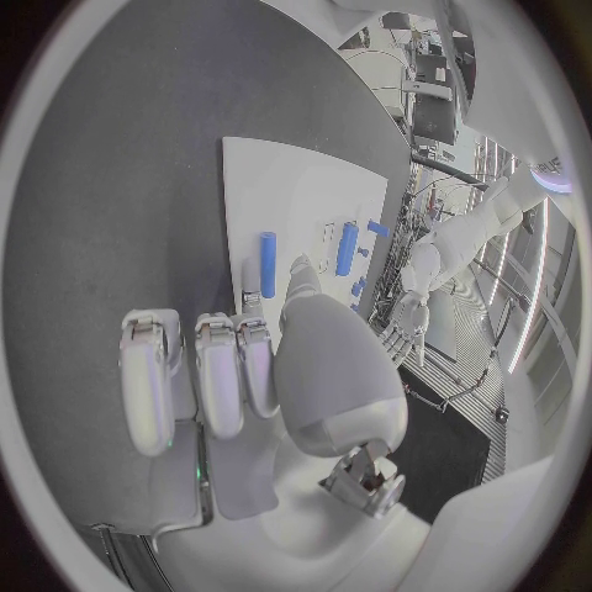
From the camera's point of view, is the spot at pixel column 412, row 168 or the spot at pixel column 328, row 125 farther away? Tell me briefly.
The spot at pixel column 412, row 168.

